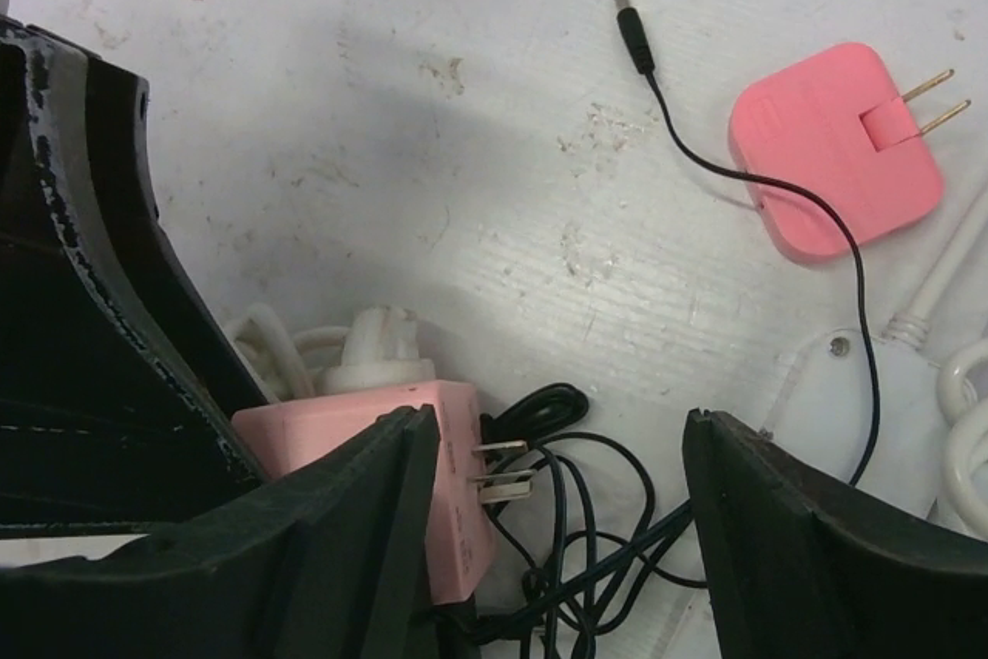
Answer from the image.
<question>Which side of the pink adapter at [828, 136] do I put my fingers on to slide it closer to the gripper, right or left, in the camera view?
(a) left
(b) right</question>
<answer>b</answer>
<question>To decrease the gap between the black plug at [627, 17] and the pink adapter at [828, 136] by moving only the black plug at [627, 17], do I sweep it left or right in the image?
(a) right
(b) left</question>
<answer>a</answer>
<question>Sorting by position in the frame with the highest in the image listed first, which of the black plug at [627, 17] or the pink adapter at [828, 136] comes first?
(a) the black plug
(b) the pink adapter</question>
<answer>a</answer>
